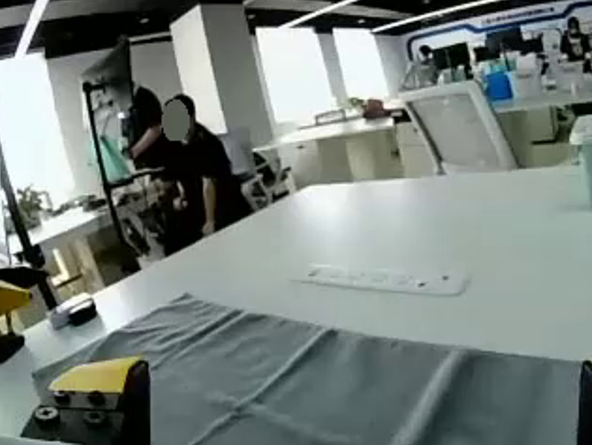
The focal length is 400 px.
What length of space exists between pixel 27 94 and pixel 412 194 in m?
4.680

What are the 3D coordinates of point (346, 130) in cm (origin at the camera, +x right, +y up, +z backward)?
(44.8, 82.3, -347.7)

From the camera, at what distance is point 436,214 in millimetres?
773

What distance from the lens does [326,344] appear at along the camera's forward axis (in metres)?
0.450

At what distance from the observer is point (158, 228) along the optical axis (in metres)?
2.447

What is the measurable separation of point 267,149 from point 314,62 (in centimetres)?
285.2

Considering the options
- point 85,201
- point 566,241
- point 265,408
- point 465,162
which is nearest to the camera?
point 265,408

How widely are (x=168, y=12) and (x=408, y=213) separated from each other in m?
4.769

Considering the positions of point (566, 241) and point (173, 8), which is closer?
point (566, 241)

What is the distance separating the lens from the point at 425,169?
2.758 meters

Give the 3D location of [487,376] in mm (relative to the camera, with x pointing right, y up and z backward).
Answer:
(169, -146, -315)

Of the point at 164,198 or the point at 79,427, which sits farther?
the point at 164,198

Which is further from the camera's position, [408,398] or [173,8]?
[173,8]

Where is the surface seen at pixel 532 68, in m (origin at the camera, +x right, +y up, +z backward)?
(1.923, 1.257, -2.676)

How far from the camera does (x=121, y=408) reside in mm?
83

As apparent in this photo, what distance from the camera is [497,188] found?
2.686ft

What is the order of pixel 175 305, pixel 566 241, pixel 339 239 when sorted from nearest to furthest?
pixel 566 241 < pixel 175 305 < pixel 339 239

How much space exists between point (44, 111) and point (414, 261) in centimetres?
478.3

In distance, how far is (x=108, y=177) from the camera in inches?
77.01

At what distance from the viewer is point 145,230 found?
2.394 m

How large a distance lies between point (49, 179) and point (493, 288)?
4.719 meters

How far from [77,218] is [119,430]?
275.2cm

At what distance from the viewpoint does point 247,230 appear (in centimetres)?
105.4
